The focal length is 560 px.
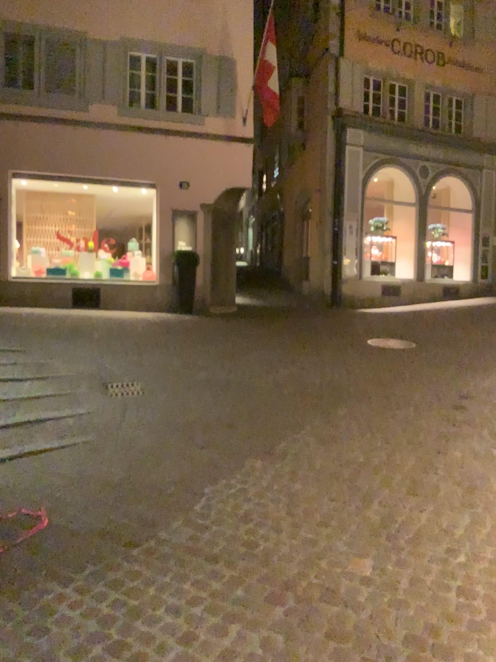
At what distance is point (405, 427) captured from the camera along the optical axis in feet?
15.4

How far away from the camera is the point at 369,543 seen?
9.61 ft

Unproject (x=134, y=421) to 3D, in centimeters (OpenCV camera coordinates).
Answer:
(-97, 84, 478)

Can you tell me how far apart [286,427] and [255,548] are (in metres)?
1.90

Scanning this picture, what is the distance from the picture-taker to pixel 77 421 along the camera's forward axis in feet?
15.5

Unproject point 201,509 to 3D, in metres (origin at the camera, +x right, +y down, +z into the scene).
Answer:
(-0.27, 1.11, 3.32)

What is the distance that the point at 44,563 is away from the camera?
2760 mm

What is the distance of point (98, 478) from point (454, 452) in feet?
8.48

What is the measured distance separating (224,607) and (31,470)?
194 cm

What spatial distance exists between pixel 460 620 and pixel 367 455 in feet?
6.05

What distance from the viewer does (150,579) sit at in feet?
8.65

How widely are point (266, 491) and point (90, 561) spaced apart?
3.96 ft

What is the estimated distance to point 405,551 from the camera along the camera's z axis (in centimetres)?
285

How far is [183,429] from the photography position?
4645 mm

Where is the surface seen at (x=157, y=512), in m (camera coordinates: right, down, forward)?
(-0.53, 1.11, 3.28)

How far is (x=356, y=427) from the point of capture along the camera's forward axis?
474cm

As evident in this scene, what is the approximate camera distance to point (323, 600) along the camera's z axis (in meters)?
2.47
